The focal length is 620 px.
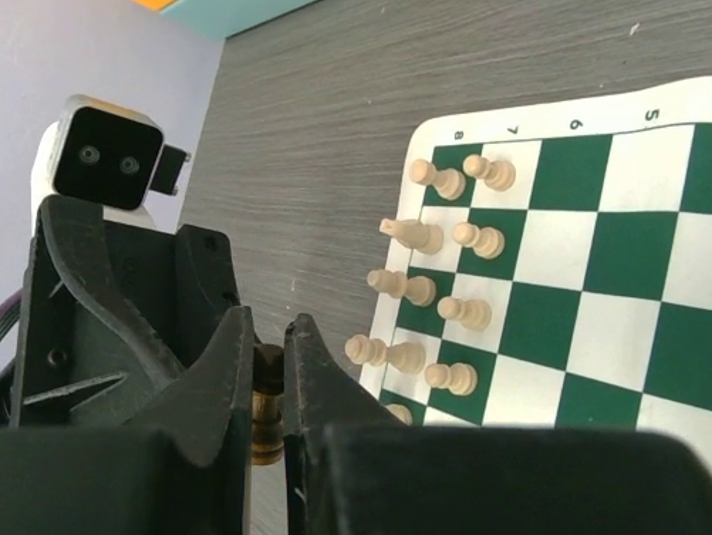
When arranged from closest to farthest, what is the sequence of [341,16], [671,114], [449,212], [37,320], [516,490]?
[516,490]
[37,320]
[671,114]
[449,212]
[341,16]

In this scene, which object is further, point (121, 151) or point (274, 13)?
point (274, 13)

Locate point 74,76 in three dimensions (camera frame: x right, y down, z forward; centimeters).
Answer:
(-30.2, -20.6, 62.4)

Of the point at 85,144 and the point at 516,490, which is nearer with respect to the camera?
the point at 516,490

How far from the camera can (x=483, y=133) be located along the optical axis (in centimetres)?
35.5

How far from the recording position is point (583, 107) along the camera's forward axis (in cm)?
31.1

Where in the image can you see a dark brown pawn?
(267,403)

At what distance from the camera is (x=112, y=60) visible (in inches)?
25.45

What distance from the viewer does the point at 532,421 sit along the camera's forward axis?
29.7 centimetres

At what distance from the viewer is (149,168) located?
0.265 meters

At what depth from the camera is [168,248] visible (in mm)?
250

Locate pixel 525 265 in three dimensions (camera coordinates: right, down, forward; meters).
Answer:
(0.083, -0.001, 0.317)

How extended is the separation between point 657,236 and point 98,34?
0.593m

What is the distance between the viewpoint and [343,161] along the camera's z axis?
17.73 inches

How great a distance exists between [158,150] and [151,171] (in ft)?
0.033

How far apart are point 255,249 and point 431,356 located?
22.1cm

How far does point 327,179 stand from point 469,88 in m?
0.132

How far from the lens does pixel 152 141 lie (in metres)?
0.261
